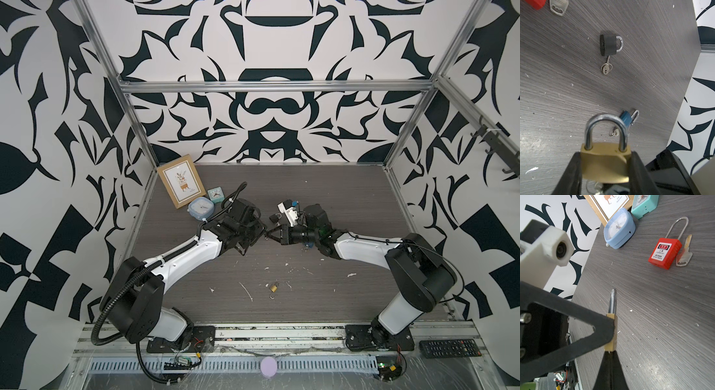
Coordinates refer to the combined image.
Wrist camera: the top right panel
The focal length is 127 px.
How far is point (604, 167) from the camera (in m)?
0.086
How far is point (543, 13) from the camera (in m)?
0.149
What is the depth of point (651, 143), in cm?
46.2
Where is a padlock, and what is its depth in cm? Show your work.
Position in the image: (604, 167)
Edges: (605, 183), (606, 113)
Size in the image = √((606 − 605)² + (183 − 113)²) = 70 px
Actual size ≈ 4.8 cm
Depth = focal length × actual size ÷ size in the image = 127 × 4.8 ÷ 70 = 8.7 cm
